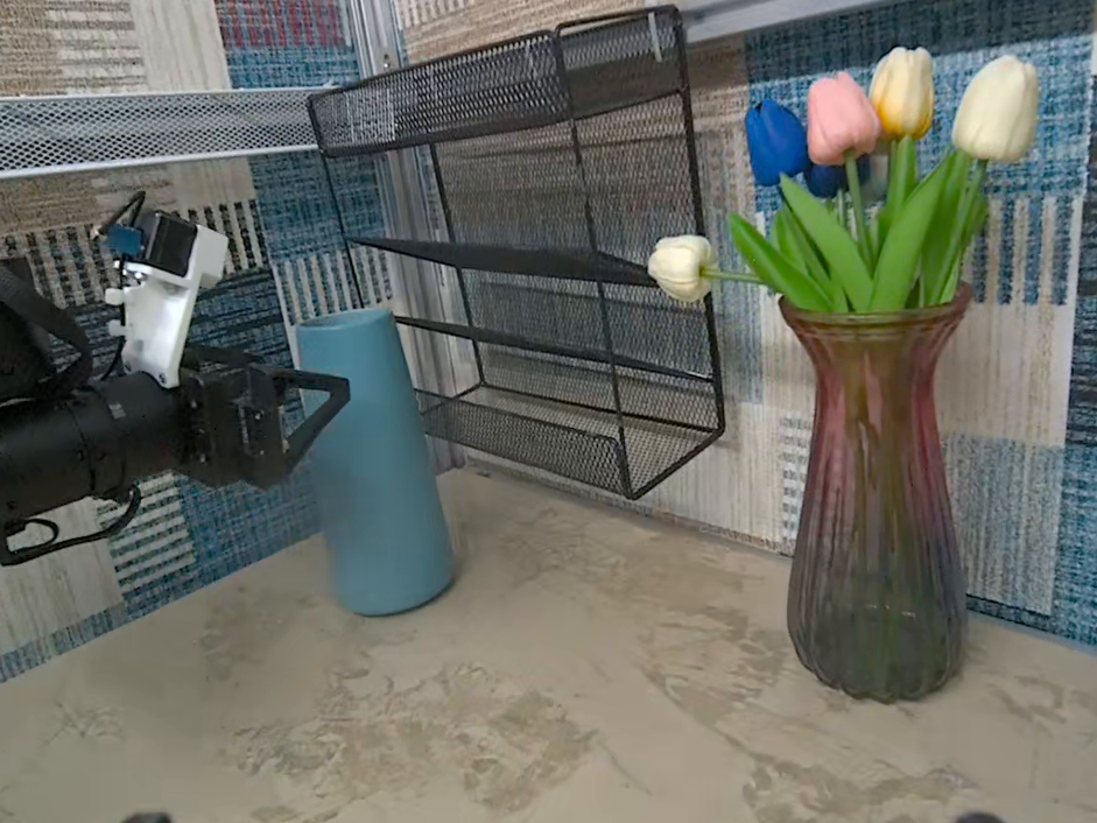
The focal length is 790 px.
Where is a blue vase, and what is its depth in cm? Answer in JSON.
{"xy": [368, 461], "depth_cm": 58.3}
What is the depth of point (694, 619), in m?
0.564
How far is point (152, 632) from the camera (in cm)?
64.9
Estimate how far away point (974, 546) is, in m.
0.554
